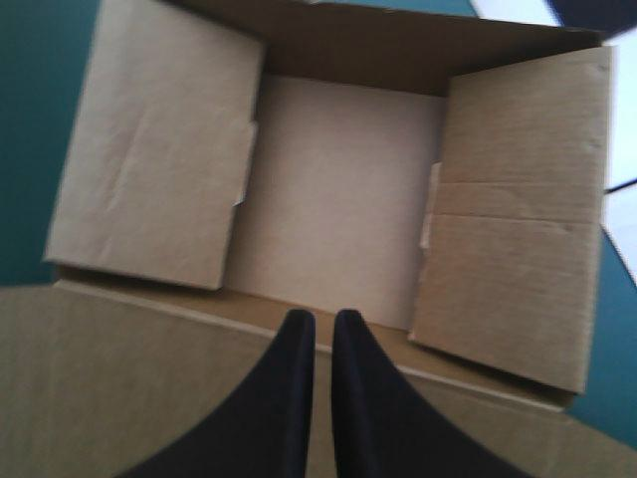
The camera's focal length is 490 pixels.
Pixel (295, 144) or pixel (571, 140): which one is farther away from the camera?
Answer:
pixel (295, 144)
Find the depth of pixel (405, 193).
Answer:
37.1 cm
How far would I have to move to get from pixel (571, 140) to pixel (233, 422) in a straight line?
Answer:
23.6 cm
